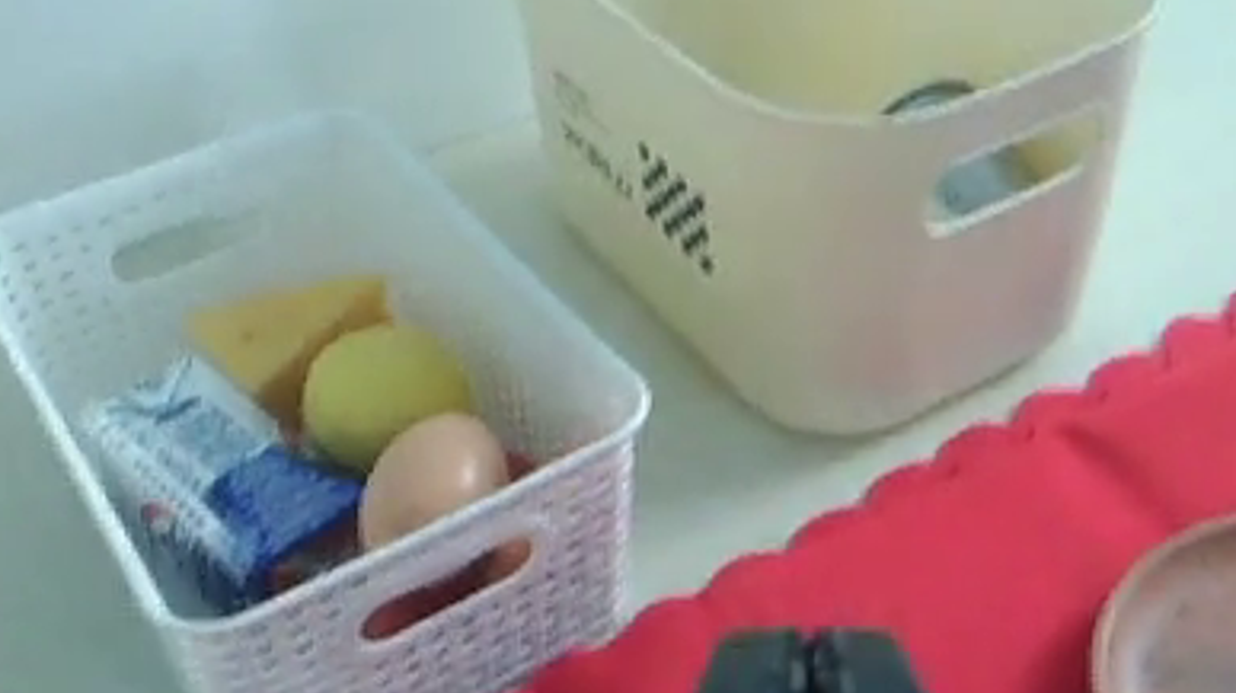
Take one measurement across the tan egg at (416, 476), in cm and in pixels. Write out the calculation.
Physical size ≈ 4.3 cm
Edges: (363, 501), (496, 439)
Size in the image = √((496 - 363)² + (501 - 439)²) = 147 px
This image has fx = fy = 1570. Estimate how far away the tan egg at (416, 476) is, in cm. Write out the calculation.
Depth = focal length × physical size / size in the image = 1570 × 4.3 / 147 = 45.9 cm
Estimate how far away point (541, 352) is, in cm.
50.9
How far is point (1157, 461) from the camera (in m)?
0.563
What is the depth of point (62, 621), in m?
0.512
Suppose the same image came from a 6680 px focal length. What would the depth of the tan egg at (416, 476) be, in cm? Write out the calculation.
Depth = focal length × physical size / size in the image = 6680 × 4.3 / 147 = 195.4 cm
